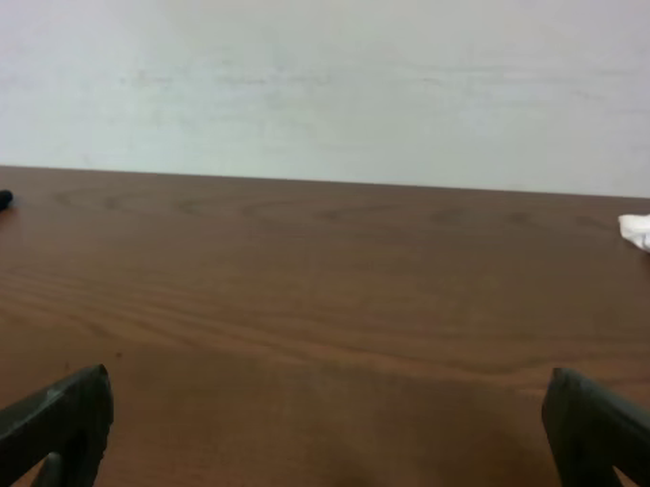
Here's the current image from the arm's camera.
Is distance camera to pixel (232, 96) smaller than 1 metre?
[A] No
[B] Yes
[B]

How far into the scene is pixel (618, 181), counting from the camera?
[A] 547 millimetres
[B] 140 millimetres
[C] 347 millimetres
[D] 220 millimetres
[A]

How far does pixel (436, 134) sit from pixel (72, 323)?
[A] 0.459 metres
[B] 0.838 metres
[A]

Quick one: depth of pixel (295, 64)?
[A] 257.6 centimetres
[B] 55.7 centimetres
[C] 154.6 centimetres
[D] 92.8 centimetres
[B]

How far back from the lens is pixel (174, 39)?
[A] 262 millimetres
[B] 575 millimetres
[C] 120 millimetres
[B]

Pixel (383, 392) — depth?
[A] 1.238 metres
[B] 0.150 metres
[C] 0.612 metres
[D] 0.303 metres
[D]

